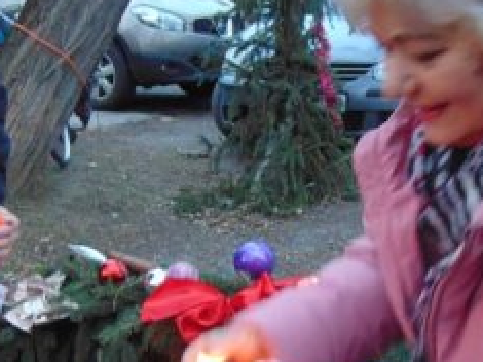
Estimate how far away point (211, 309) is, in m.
2.285
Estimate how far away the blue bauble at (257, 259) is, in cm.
240.8
